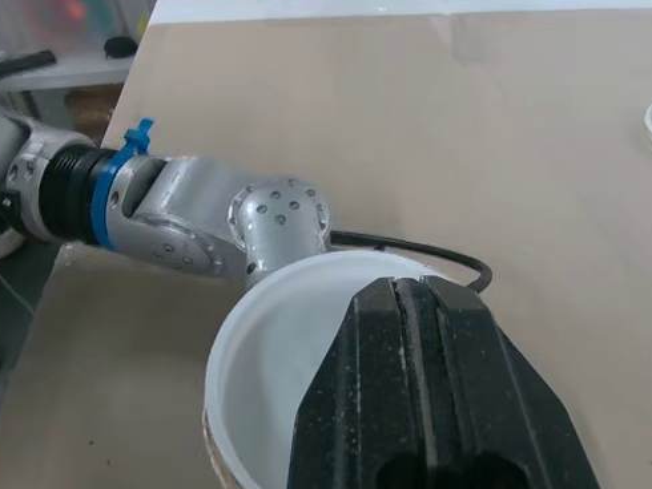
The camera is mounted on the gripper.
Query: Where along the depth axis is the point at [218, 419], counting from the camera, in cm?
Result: 9.8 cm
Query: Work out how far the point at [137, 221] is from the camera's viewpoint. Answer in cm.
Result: 27.4 cm
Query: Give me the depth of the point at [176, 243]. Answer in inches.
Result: 10.8 in
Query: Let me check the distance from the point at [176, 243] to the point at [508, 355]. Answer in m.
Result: 0.231 m
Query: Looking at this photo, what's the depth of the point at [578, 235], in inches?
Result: 13.8 in
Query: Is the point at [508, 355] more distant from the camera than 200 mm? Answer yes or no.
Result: no
